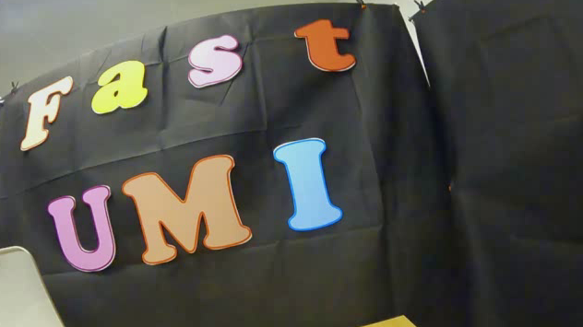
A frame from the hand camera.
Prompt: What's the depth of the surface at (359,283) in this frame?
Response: approx. 77.1 cm

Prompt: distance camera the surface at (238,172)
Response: approx. 86.0 cm

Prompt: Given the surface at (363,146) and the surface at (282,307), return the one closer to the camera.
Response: the surface at (282,307)

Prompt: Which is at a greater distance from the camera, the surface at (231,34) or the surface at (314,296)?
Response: the surface at (231,34)

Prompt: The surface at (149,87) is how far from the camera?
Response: approx. 95.2 cm

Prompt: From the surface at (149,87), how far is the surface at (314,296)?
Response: approx. 93.4 cm

